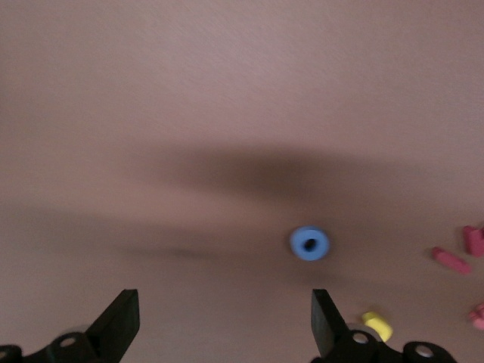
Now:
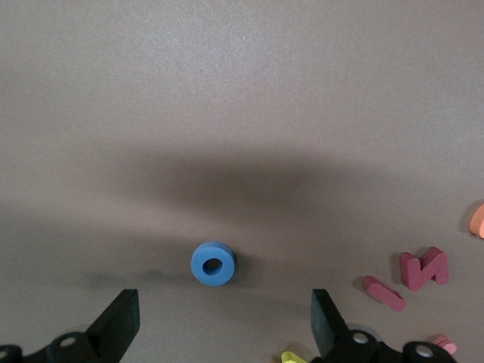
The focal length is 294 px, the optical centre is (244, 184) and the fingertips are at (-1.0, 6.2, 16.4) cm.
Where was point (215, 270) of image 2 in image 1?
[313, 248]
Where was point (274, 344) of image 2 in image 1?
[357, 306]
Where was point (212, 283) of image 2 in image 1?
[309, 258]
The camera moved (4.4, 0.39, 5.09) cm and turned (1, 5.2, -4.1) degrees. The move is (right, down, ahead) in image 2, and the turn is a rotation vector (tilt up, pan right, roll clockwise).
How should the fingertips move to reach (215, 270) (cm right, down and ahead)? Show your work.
Same point in image 1: (313, 248)
Lens distortion: small
Corrected for the turn = (313, 248) rotated by (-1, -5.2, 4.1) degrees = (281, 256)
Disparity in x = 281 - 215 = 66 px
Pixels from centre = 281 - 244 = 37 px
Depth = (focal length · move right - pixels from centre · move ahead) / disparity = (294 · 4.4 - 37 · 5.09) / 66 = (1293.6 - 188.33) / 66 = 1105.27 / 66 = 16.7 cm
Right of the camera = (x - centre x) · depth / focal length = (215 - 244) · 16.7 / 294 = -1.6 cm
Down from the camera = (y - centre y) · depth / focal length = (270 - 184) · 16.7 / 294 = 4.9 cm
From the fingertips = (right, down, depth) - fingertips = (-1.6, 4.9, 16.7) - (-1.0, 6.2, 16.4) = (-0.6, -1.3, 0.3) cm
Between the fingers? maybe
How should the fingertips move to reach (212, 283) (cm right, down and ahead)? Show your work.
Same point in image 1: (309, 258)
Lens distortion: small
Corrected for the turn = (309, 258) rotated by (-1, -5.2, 4.1) degrees = (276, 266)
Disparity in x = 276 - 212 = 64 px
Pixels from centre = 276 - 244 = 32 px
Depth = (focal length · move right - pixels from centre · move ahead) / disparity = (294 · 4.4 - 32 · 5.09) / 64 = (1293.6 - 162.88) / 64 = 1130.72 / 64 = 17.7 cm
Right of the camera = (x - centre x) · depth / focal length = (212 - 244) · 17.7 / 294 = -1.9 cm
Down from the camera = (y - centre y) · depth / focal length = (283 - 184) · 17.7 / 294 = 6.0 cm
From the fingertips = (right, down, depth) - fingertips = (-1.9, 6.0, 17.7) - (-1.0, 6.2, 16.4) = (-0.9, -0.2, 1.3) cm
Between the fingers? maybe
